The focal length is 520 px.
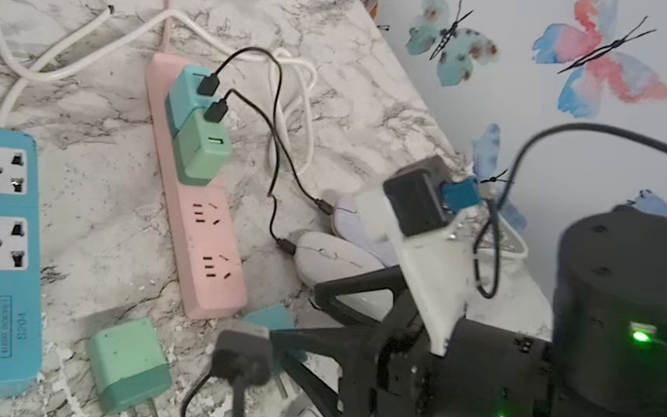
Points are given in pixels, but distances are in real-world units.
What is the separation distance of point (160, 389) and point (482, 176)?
620 millimetres

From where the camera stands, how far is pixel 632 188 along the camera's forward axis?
0.714 metres

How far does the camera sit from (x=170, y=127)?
0.412 m

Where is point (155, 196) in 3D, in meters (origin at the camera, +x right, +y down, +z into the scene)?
(-0.148, -0.009, 0.412)

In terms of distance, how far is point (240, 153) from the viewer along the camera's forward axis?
1.634 feet

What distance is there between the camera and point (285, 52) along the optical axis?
572 mm

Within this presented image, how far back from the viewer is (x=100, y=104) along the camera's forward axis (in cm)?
41.4

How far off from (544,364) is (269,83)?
388mm

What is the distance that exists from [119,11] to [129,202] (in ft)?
0.677

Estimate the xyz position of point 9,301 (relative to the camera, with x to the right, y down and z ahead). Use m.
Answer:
(-0.188, 0.052, 0.275)

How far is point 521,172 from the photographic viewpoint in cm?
79.3

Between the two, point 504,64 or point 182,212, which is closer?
point 182,212

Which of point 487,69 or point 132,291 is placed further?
point 487,69

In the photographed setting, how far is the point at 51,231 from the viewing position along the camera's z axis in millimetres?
340

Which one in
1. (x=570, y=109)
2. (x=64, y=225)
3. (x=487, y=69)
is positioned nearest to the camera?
(x=64, y=225)

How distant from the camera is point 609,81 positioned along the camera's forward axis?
708 mm

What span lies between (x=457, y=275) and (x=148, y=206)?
239 millimetres
